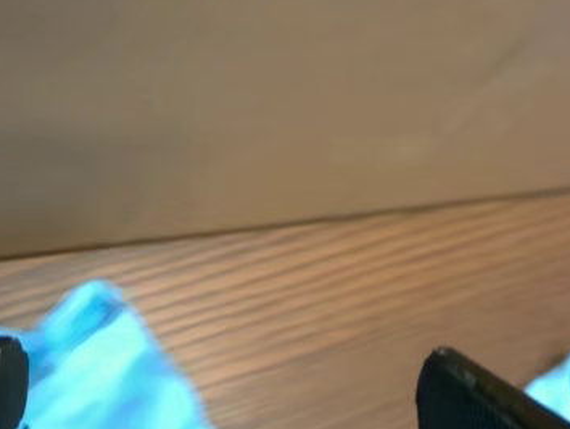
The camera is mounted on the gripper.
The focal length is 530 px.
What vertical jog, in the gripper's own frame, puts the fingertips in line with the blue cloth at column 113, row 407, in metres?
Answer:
0.121 down
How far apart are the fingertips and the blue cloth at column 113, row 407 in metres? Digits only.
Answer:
0.161
